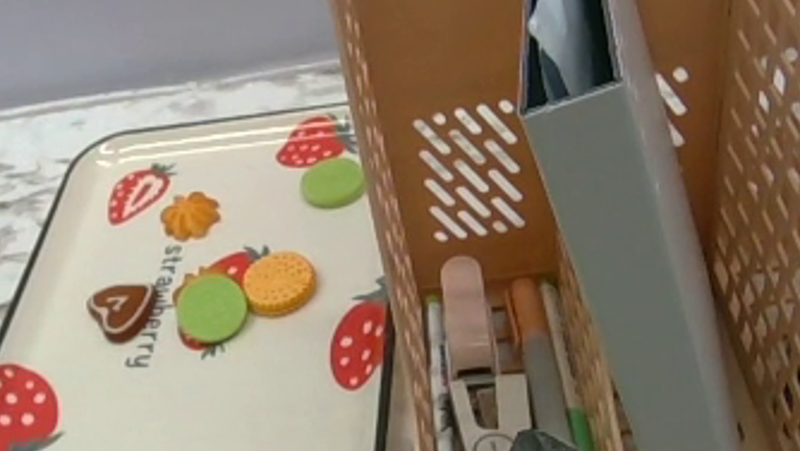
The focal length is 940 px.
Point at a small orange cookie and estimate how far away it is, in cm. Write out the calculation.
Location: (283, 279)
Endpoints: (248, 294), (314, 272)
Size in pixels = √((314 − 248)² + (294 − 272)²) = 70 px
Physical size ≈ 4.4 cm
Distance from the camera = focal length × physical size / size in pixels = 940 × 4.4 / 70 = 59.1 cm
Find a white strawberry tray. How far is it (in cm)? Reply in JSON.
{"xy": [159, 433], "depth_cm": 55.1}
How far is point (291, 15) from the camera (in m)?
0.753
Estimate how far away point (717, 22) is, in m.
0.406
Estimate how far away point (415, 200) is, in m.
0.497
